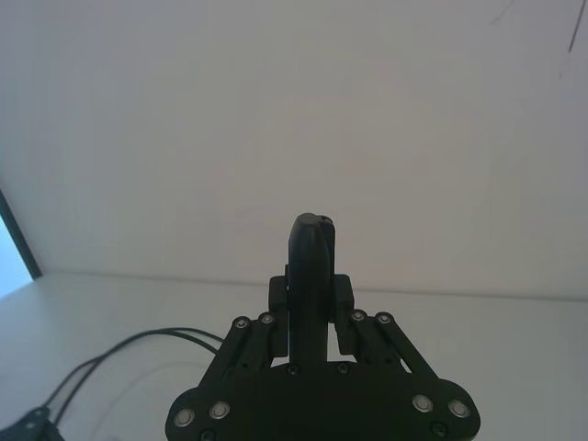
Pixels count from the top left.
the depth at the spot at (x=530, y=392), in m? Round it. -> About 0.37 metres.
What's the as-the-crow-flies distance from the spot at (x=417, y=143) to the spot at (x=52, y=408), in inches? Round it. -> About 22 inches.
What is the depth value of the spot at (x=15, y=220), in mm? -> About 737 millimetres.
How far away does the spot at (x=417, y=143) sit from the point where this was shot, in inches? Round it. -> About 18 inches.
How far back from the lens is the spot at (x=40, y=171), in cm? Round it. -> About 65 centimetres.
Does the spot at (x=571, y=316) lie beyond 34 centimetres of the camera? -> Yep.
